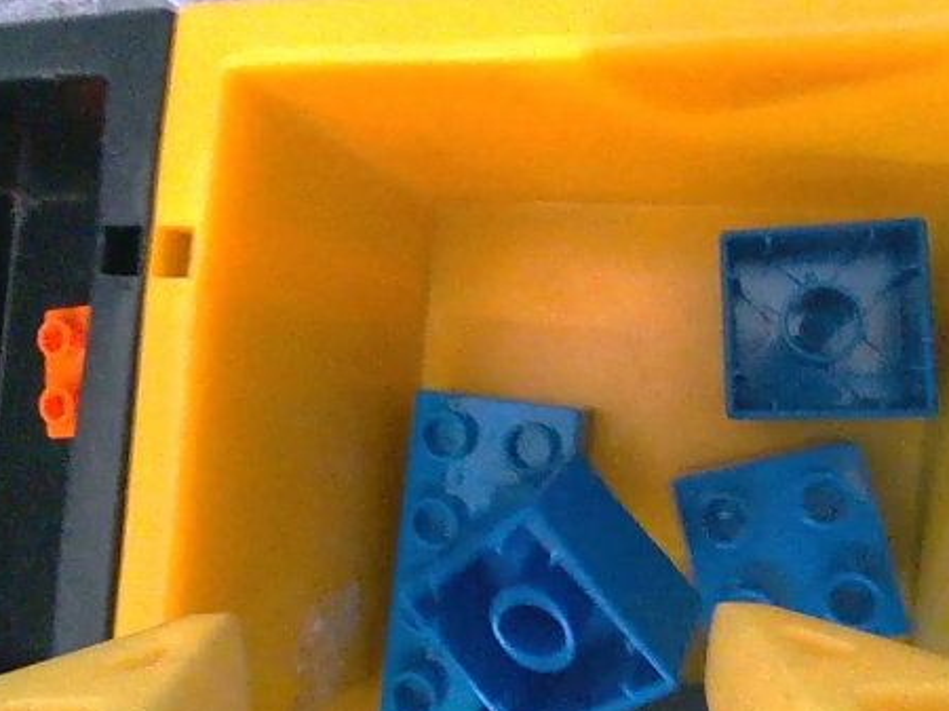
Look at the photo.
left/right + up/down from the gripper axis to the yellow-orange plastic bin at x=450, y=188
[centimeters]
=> The gripper should go 0.4cm left and 2.8cm up.
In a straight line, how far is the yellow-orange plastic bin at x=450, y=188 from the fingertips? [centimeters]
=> 9.7cm away.
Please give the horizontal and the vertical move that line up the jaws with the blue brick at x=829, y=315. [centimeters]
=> It needs 5.8cm right and 1.7cm up.
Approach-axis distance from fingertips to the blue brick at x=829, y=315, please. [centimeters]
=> Approx. 5.4cm.
